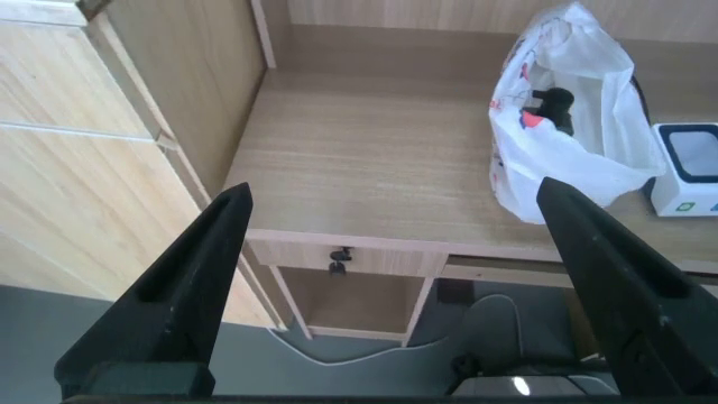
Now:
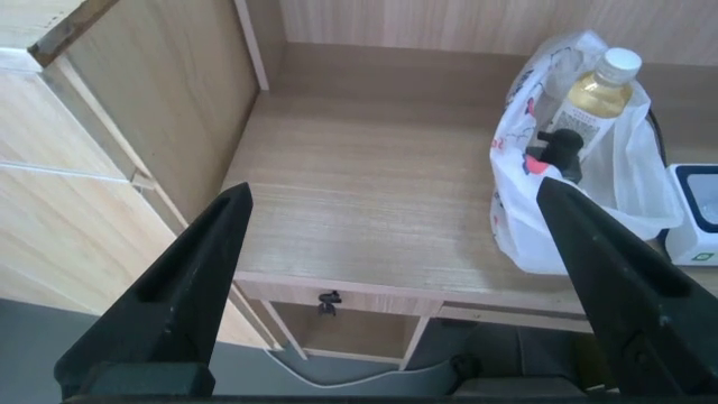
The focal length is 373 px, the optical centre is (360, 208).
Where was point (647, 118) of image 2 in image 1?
[631, 82]
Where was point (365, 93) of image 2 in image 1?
[367, 69]
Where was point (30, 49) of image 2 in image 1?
[78, 4]
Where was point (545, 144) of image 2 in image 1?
[540, 102]
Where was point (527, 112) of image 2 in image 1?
[522, 76]
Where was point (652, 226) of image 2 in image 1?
[637, 175]
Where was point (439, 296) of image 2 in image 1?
[444, 249]
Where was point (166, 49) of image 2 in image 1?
[186, 18]
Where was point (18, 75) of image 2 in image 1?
[62, 31]
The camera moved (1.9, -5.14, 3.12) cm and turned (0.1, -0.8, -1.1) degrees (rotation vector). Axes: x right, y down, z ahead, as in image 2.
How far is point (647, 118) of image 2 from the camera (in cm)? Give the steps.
Match in image 1: (631, 82)
Lens distortion: small
Without the rotation = (631, 82) rotated by (-0.1, 0.8, 1.1) degrees = (641, 87)
Shift in y = 87 - 118 = -31 px
Pixels from centre = 87 - 208 = -121 px
Depth = (focal length * move down - pixels from centre * move ahead) / shift = (373 * (-5.14) - (-121) * 3.12) / (-31) = (-1917.22 - (-377.52)) / (-31) = -1539.7 / (-31) = 49.7 cm
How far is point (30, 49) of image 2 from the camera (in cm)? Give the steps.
Match in image 1: (78, 4)
Lens distortion: small
Without the rotation = (78, 4) rotated by (-0.1, 0.8, 1.1) degrees = (90, 2)
Shift in x = 90 - 30 = 60 px
Pixels from centre = 90 - 360 = -270 px
Depth = (focal length * move right - pixels from centre * move ahead) / shift = (373 * 1.9 - (-270) * 3.12) / 60 = (708.7 - (-842.4)) / 60 = 1551.1 / 60 = 25.9 cm
